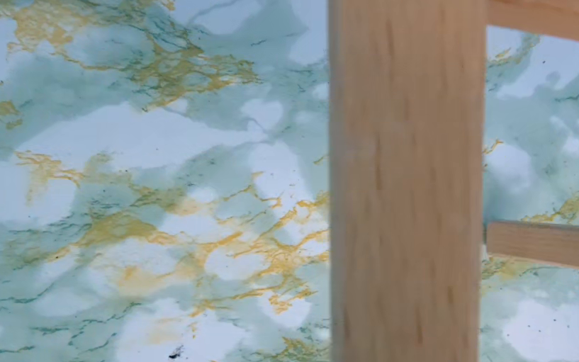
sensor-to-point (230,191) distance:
0.263 m
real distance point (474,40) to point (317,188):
0.204 m
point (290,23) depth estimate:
0.276 m
